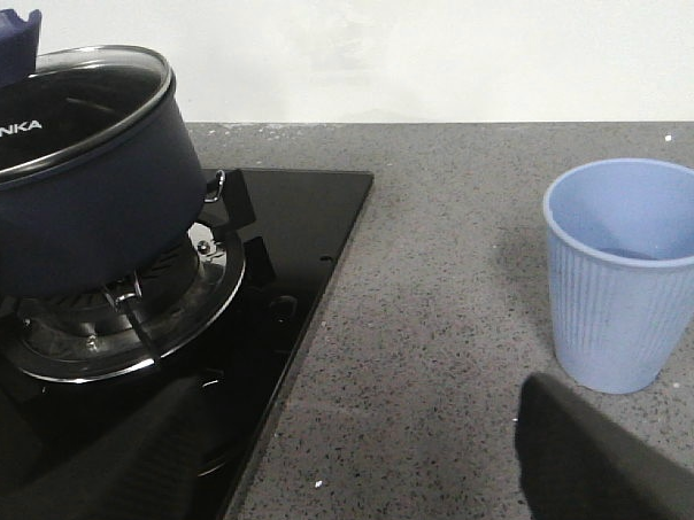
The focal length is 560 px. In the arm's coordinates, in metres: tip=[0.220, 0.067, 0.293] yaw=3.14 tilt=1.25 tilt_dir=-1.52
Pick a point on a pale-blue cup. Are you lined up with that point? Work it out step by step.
Pale-blue cup: at (633, 270)
Where the gripper would land if lowered vertically: below the picture
Offset right in the picture ≈ 0.099 m
Offset up in the picture ≈ 0.103 m
Picture right, in the arm's axes = (cos(yaw), sin(yaw)) = (cos(3.14), sin(3.14)) = (-1.000, 0.002)
Picture up, in the arm's axes = (-sin(yaw), cos(yaw)) = (-0.002, -1.000)
Move = offset right * picture right + offset up * picture up = 0.099 * (-1.000, 0.002) + 0.103 * (-0.002, -1.000) = (-0.099, -0.103) m
Target = tip + move = (0.220, 0.067) + (-0.099, -0.103) = (0.121, -0.036) m
Distance to move = sqrt((-0.099)^2 + (-0.103)^2) = 0.143 m
Lined up (within 0.02 m)? 0.143 >= 0.02, so no
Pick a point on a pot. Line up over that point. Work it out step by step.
Pot: at (92, 195)
Where the gripper would land if lowered vertically: below the picture
Offset right in the picture ≈ -0.149 m
Offset up in the picture ≈ 0.185 m
Picture right, in the arm's axes = (cos(yaw), sin(yaw)) = (cos(3.14), sin(3.14)) = (-1.000, 0.002)
Picture up, in the arm's axes = (-sin(yaw), cos(yaw)) = (-0.002, -1.000)
Move = offset right * picture right + offset up * picture up = -0.149 * (-1.000, 0.002) + 0.185 * (-0.002, -1.000) = (0.149, -0.185) m
Target = tip + move = (0.220, 0.067) + (0.149, -0.185) = (0.369, -0.118) m
Distance to move = sqrt(0.149^2 + (-0.185)^2) = 0.238 m
Lined up before the move (within 0.02 m)? 0.238 >= 0.02, so no
